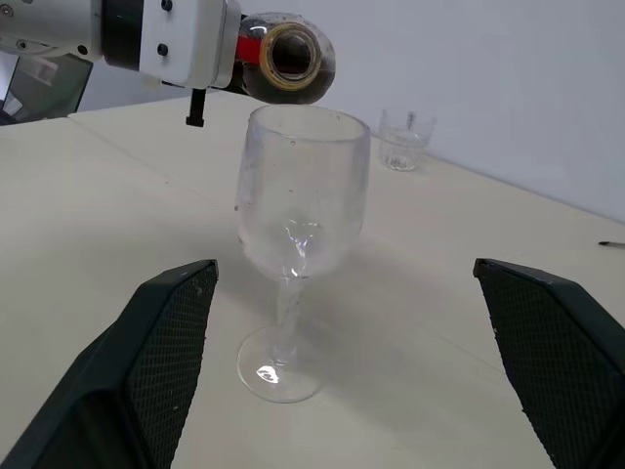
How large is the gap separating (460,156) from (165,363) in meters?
0.655

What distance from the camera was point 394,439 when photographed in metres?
0.242

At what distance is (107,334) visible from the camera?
0.212ft

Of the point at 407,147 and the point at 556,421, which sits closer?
the point at 556,421

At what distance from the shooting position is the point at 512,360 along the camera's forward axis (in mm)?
85

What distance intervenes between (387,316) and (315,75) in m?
0.207

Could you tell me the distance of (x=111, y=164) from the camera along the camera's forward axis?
525 millimetres

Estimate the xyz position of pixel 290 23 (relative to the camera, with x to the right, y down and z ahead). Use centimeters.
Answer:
(-0.9, -11.3, 20.4)

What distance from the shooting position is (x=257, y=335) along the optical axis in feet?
0.983

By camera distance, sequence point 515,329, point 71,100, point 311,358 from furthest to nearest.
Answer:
point 71,100 → point 311,358 → point 515,329

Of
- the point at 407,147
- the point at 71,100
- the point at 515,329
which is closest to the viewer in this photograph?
the point at 515,329

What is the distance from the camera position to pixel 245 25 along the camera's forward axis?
0.680 feet

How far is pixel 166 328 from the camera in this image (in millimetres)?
69

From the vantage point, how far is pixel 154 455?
0.066 metres

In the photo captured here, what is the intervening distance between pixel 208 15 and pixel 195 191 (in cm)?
31.4

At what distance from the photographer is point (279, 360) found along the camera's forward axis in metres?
0.280

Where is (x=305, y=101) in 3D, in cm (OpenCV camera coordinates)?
(-0.2, -8.0, 22.9)

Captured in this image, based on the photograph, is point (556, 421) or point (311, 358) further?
point (311, 358)

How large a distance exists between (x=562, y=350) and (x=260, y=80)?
19.9cm

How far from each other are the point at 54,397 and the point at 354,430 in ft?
0.739

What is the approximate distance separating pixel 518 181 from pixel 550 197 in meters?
0.052

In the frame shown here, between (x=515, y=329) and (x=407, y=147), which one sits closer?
(x=515, y=329)

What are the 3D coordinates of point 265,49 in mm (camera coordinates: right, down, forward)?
(-23, -101, 207)
